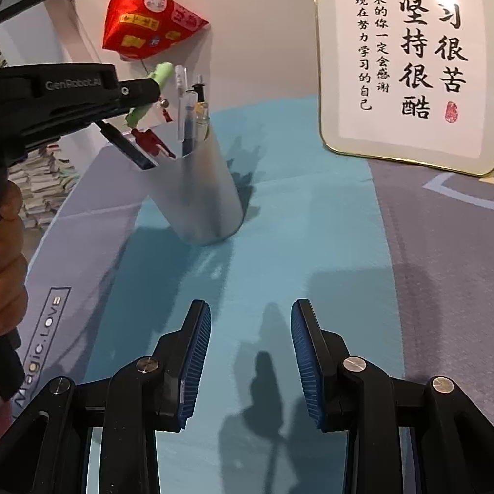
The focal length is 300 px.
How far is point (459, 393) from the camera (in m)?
0.058
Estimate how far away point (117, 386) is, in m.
0.066
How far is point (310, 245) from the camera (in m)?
0.242
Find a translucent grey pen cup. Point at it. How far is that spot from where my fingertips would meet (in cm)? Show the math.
Where the fingertips would meet: pixel (254, 312), depth ~ 12.9 cm
Translucent grey pen cup: pixel (193, 190), depth ~ 22.4 cm
Forward = object depth - fingertip depth = 22.4 - 12.9 = 9.5 cm
Right of the fingertips ~ -4.6 cm
Down from the fingertips ~ -6.6 cm
Straight-line distance = sqrt(forward**2 + right**2 + down**2) = sqrt(9.5**2 + (-4.6)**2 + (-6.6)**2) = 12.4 cm
